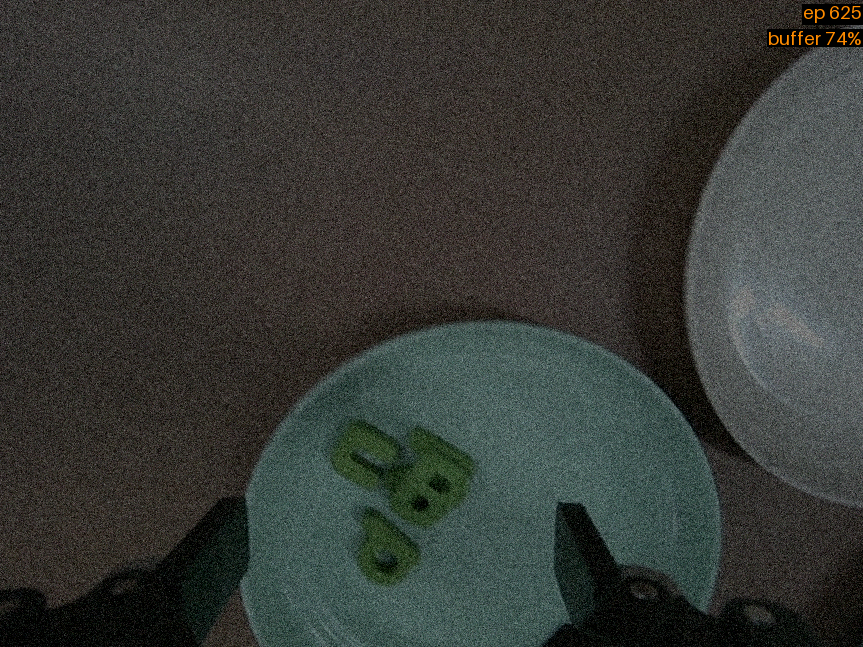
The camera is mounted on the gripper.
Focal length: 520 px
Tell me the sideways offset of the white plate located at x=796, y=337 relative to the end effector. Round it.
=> right by 0.17 m
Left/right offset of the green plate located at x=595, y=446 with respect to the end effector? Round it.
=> right by 0.08 m
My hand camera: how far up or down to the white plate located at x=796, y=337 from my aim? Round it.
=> up by 0.05 m
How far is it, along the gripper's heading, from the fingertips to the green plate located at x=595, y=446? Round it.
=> 0.06 m
